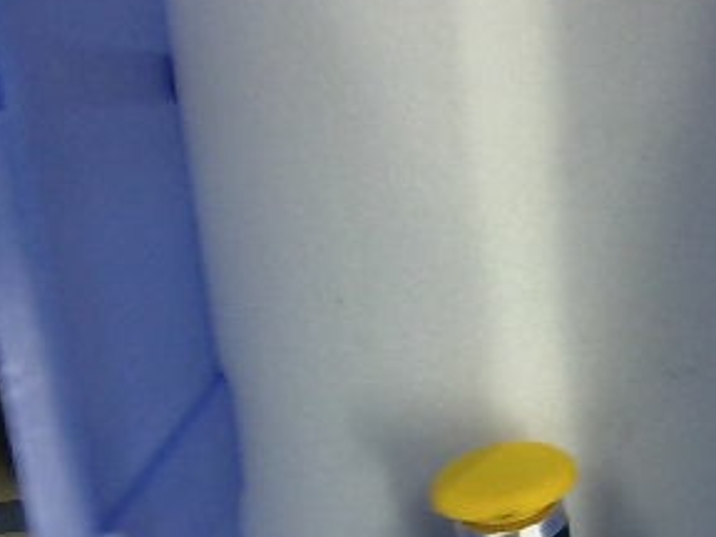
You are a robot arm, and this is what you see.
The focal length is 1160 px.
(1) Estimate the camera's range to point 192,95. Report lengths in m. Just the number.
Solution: 0.301
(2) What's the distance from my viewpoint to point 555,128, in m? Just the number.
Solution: 0.296
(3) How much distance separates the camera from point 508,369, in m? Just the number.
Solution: 0.307
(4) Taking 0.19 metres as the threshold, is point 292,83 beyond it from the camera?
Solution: Yes.
